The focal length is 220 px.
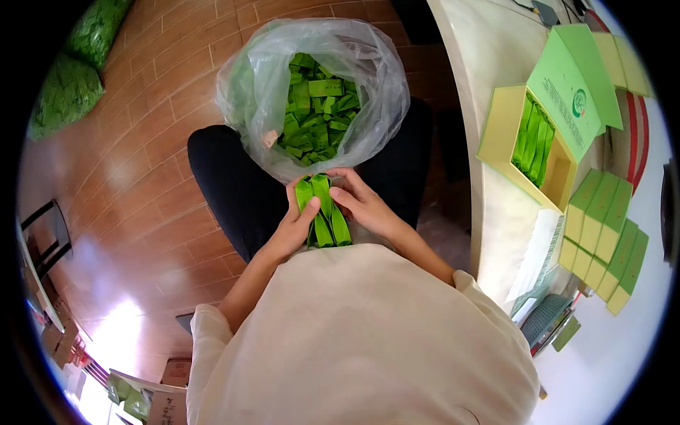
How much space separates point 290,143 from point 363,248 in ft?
1.527

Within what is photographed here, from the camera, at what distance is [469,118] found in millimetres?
261

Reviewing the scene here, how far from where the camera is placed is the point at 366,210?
12.31 inches

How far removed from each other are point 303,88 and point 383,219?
1.679 feet

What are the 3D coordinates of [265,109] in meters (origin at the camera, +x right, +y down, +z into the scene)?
(-0.185, -0.235, 0.430)

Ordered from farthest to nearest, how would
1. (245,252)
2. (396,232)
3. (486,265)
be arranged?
(245,252) → (486,265) → (396,232)

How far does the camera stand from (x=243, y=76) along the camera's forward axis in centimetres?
46.1

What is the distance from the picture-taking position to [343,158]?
0.478 m

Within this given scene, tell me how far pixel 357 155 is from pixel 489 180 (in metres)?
0.286

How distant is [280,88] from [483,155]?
45.6 cm

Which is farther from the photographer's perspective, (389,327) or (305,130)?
(305,130)

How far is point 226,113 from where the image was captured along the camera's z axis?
473mm

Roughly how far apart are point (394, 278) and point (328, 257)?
95 mm

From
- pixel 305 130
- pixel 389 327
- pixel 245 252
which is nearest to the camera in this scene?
pixel 389 327

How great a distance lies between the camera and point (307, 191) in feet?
1.044

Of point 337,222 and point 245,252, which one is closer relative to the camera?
point 337,222

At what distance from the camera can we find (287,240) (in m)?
0.313

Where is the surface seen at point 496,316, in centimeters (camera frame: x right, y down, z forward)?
(17.8, 12.4, 19.5)

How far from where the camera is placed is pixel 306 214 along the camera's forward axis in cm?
31.5

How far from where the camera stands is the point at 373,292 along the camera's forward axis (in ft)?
0.825

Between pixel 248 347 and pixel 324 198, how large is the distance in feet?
0.763

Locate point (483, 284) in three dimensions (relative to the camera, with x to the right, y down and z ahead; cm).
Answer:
(28.7, 15.1, 37.9)

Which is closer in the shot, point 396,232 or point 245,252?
point 396,232
